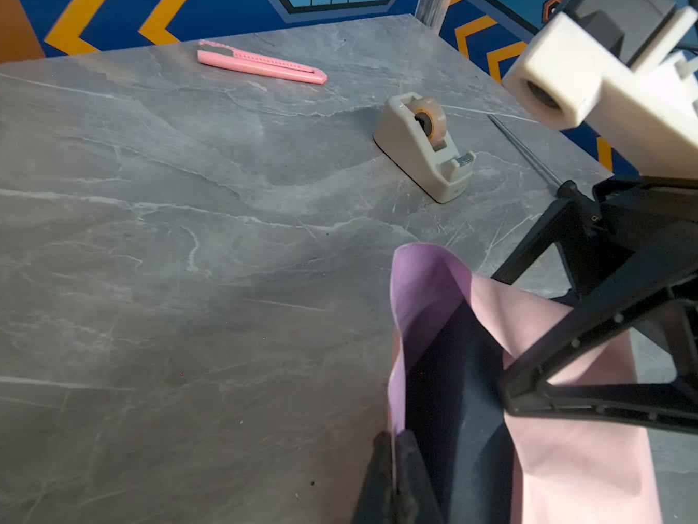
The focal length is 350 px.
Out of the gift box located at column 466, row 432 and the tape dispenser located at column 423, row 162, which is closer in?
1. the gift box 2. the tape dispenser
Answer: 1.
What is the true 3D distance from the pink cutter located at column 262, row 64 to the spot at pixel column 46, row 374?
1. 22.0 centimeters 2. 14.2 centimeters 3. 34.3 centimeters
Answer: 3.
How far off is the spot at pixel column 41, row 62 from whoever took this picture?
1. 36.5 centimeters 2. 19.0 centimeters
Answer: 1.
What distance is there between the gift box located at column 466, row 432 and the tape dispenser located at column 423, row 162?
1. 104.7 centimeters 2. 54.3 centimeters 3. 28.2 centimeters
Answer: 3.
